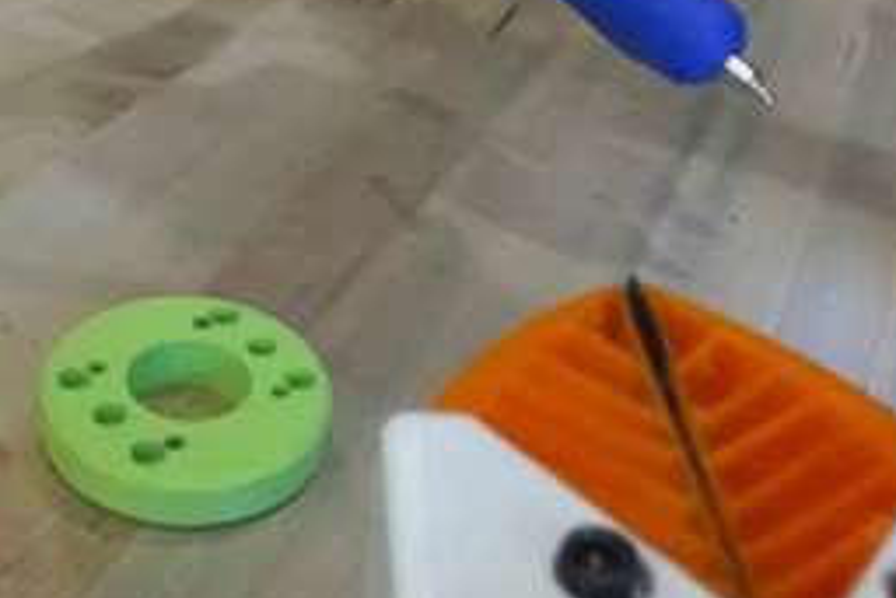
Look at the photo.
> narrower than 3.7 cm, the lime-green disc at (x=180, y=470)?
No
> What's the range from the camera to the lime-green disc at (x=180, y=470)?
About 37 cm
